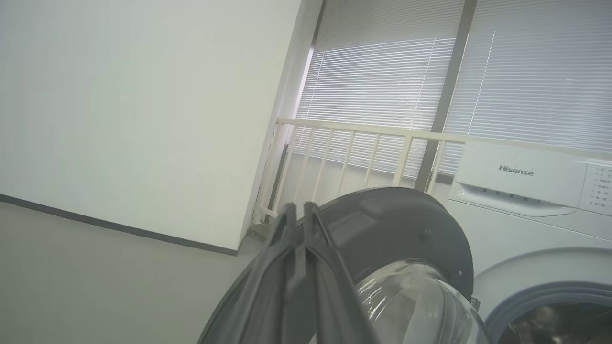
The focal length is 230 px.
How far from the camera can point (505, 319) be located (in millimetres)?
422

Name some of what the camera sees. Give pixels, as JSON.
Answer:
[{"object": "pale wall", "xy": [119, 95]}, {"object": "cream railing", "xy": [362, 129]}]

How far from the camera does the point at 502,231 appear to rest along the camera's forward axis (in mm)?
442

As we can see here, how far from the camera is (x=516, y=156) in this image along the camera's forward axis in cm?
45.9

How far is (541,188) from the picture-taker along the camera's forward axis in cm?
42.7

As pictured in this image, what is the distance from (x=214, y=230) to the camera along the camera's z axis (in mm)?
1518

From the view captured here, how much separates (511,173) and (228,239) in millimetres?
1483

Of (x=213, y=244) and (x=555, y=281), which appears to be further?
(x=213, y=244)

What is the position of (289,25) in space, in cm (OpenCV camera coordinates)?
(-11.5, -103.3, 151.0)

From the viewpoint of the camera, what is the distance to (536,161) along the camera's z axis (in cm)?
44.0

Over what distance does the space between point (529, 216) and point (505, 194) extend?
55mm

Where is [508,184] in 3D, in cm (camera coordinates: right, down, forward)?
(40.5, 0.2, 45.8)

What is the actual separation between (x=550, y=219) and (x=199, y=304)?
1181mm

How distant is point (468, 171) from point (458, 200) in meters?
0.069

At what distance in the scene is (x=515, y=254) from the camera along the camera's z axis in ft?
1.380

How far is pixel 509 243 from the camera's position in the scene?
430 millimetres
